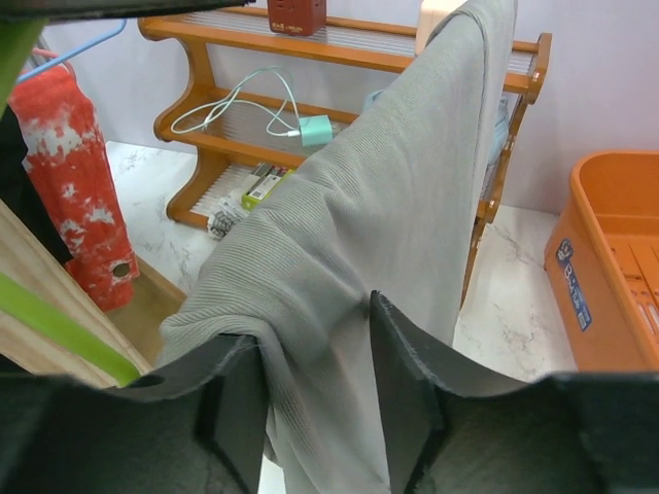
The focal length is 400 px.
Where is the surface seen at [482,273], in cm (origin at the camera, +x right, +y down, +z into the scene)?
(23.3, 3.8, 60.4)

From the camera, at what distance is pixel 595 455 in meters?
0.03

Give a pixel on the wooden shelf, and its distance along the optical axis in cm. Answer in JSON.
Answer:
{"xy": [340, 51], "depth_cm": 44.5}

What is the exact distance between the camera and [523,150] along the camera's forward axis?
2.020 feet

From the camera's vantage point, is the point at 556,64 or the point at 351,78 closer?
the point at 556,64

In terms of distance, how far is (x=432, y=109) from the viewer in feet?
0.57

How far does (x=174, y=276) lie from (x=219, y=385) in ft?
1.94

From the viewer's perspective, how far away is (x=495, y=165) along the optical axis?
0.49m

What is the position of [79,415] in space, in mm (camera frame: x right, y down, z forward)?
(-23, 15, 36)

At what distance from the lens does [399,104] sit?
165 mm

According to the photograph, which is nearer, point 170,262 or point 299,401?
point 299,401

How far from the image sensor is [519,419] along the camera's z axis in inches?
1.55

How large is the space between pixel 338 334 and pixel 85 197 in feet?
1.14

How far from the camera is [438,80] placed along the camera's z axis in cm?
17.7

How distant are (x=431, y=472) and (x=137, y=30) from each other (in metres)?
0.78

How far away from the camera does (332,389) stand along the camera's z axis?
142 millimetres

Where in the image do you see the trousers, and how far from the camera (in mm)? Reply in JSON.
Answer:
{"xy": [391, 185], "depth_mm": 155}

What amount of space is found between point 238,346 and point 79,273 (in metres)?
0.40

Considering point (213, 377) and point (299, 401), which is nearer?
point (213, 377)
